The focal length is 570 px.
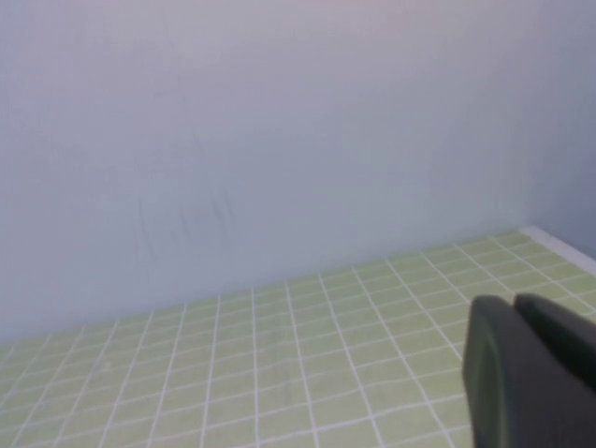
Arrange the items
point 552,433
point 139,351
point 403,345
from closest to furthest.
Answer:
point 552,433 → point 403,345 → point 139,351

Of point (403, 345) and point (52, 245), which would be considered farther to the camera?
point (52, 245)

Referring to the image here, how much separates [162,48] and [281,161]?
0.646 ft

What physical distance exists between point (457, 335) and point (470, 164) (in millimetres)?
278

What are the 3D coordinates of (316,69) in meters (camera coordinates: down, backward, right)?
(-0.189, -0.704, 0.023)

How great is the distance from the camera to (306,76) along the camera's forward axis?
27.78 inches

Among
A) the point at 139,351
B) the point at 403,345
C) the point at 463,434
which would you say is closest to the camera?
the point at 463,434

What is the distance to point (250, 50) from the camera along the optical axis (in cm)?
69.0

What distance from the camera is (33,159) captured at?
71.3cm

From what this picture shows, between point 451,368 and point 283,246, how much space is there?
321 millimetres

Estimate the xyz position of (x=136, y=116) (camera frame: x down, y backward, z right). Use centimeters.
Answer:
(-13.2, -70.6, -20.0)

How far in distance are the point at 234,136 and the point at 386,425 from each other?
40.9 centimetres

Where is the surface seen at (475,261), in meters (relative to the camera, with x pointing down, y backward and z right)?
(0.048, -0.745, 0.232)

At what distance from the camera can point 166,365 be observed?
0.650 m

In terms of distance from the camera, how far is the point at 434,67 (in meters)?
0.715

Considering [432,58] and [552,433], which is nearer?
[552,433]

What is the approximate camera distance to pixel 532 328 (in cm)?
10.1

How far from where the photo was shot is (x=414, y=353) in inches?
21.99

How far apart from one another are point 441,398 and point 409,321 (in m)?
0.150

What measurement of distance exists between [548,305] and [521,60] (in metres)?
0.691

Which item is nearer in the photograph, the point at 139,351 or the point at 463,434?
the point at 463,434

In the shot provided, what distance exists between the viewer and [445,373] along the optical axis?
516 mm

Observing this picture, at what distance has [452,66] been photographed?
0.717 m
